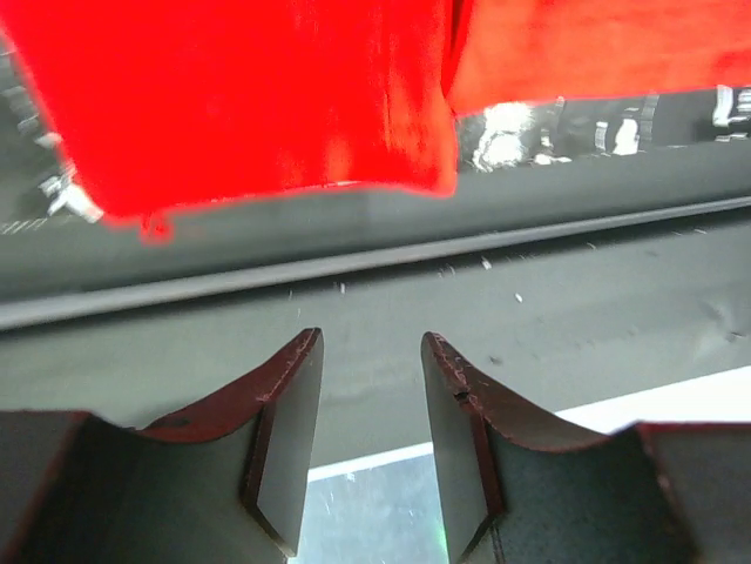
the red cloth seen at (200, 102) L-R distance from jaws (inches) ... left 1.9
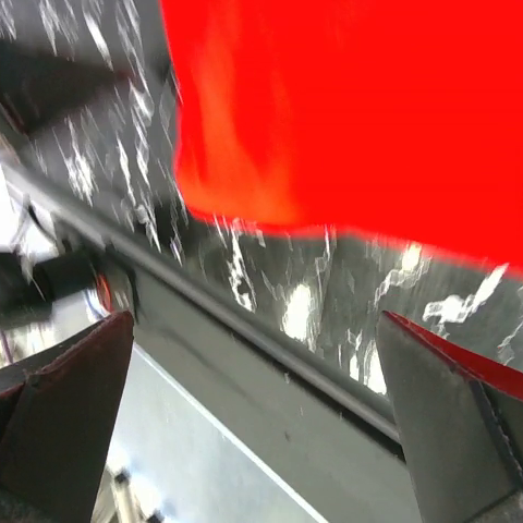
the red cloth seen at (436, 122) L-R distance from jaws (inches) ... right 3.0
